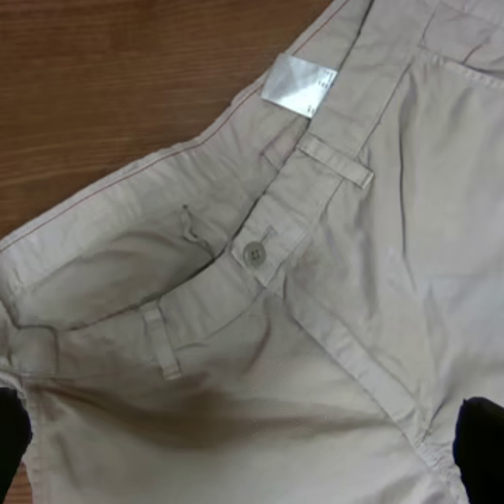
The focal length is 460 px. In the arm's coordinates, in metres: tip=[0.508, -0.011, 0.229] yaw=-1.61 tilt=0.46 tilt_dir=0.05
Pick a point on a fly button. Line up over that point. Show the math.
Fly button: at (254, 252)
Spot straight below the gripper: (254, 299)
Error right in the picture: about 0.001 m
Error up in the picture: about 0.034 m
Picture right, in the arm's axes = (cos(yaw), sin(yaw)) = (cos(-1.61), sin(-1.61)) = (-0.039, -0.999)
Picture up, in the arm's axes = (-sin(yaw), cos(yaw)) = (0.999, -0.039)
Move = error right * picture right + error up * picture up = 0.001 * (-0.039, -0.999) + 0.034 * (0.999, -0.039) = (0.034, -0.002) m
Goal = tip + move = (0.508, -0.011) + (0.034, -0.002) = (0.542, -0.013) m
Length of the move = sqrt(0.034^2 + (-0.002)^2) = 0.034 m
Lined up before moving (within 0.02 m)? 0.034 >= 0.02, so no
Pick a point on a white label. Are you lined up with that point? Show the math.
White label: at (298, 83)
Spot straight below the gripper: (254, 299)
Error right in the picture: about 0.030 m
Error up in the picture: about 0.154 m
Picture right, in the arm's axes = (cos(yaw), sin(yaw)) = (cos(-1.61), sin(-1.61)) = (-0.039, -0.999)
Picture up, in the arm's axes = (-sin(yaw), cos(yaw)) = (0.999, -0.039)
Move = error right * picture right + error up * picture up = 0.030 * (-0.039, -0.999) + 0.154 * (0.999, -0.039) = (0.153, -0.036) m
Goal = tip + move = (0.508, -0.011) + (0.153, -0.036) = (0.661, -0.047) m
Length of the move = sqrt(0.153^2 + (-0.036)^2) = 0.157 m
Lined up (within 0.02 m)? 0.157 >= 0.02, so no
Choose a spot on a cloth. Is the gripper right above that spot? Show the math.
Cloth: at (388, 259)
Spot straight below the gripper: (254, 299)
Error right in the picture: about 0.095 m
Error up in the picture: about 0.030 m
Picture right, in the arm's axes = (cos(yaw), sin(yaw)) = (cos(-1.61), sin(-1.61)) = (-0.039, -0.999)
Picture up, in the arm's axes = (-sin(yaw), cos(yaw)) = (0.999, -0.039)
Move = error right * picture right + error up * picture up = 0.095 * (-0.039, -0.999) + 0.030 * (0.999, -0.039) = (0.026, -0.096) m
Goal = tip + move = (0.508, -0.011) + (0.026, -0.096) = (0.534, -0.107) m
Length of the move = sqrt(0.026^2 + (-0.096)^2) = 0.099 m
Lined up (within 0.02 m)? 0.099 >= 0.02, so no
